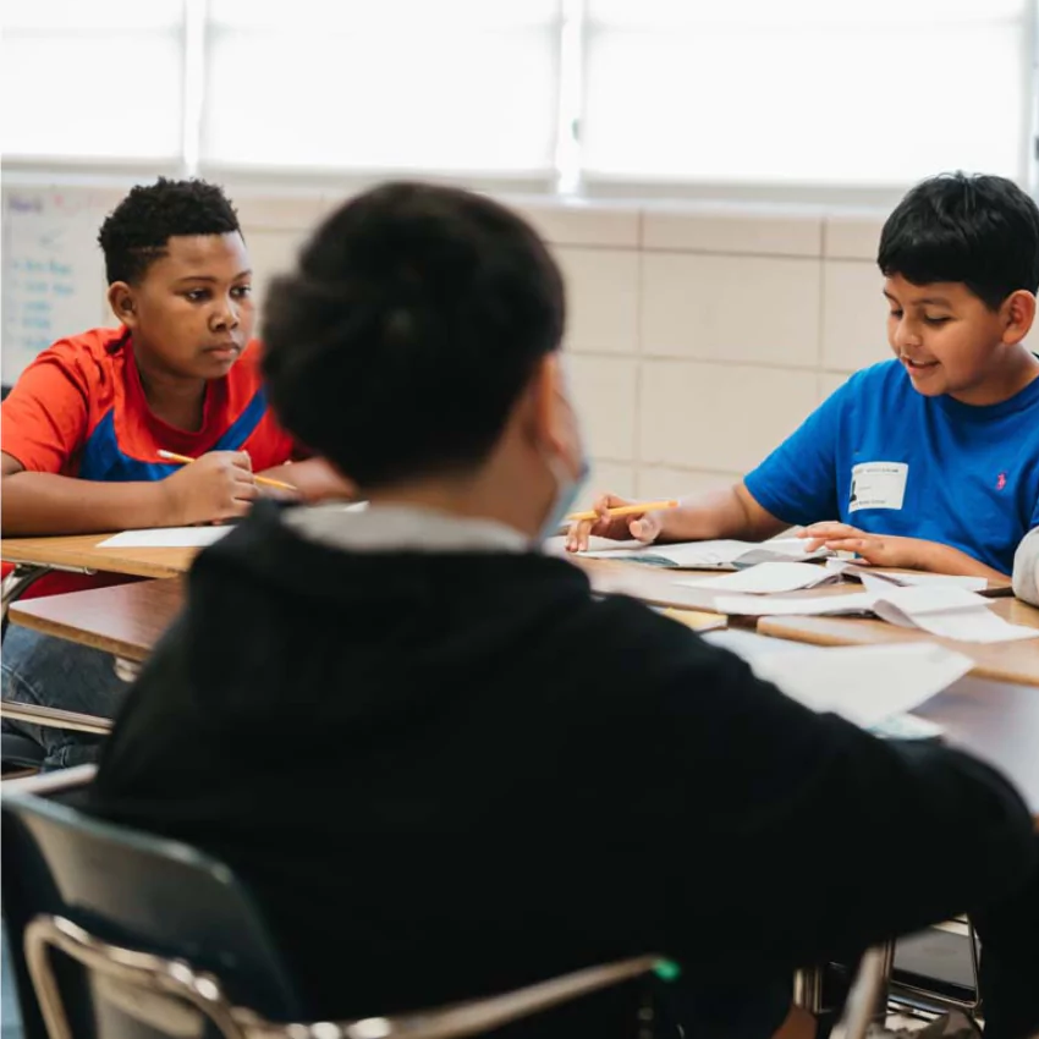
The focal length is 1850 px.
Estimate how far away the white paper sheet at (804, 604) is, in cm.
228.7
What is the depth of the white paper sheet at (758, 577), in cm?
248.6
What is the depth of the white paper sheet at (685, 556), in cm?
275.2
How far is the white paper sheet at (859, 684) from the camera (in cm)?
178.9
